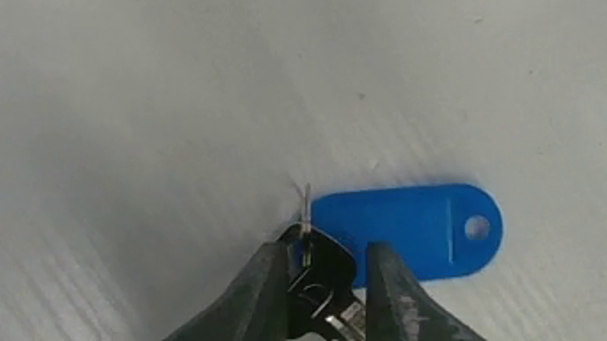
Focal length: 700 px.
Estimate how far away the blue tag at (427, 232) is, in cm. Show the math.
Real size ~ 3.8 cm
Opposite edges: (338, 241), (501, 225)
Size in the image = sqrt((501 - 338)**2 + (241 - 225)**2) = 164 px
Distance from the camera = focal length * real size / size in the image = 700 * 3.8 / 164 = 16.2 cm
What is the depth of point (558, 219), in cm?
16.6
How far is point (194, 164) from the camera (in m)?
0.151
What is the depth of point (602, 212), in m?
0.168
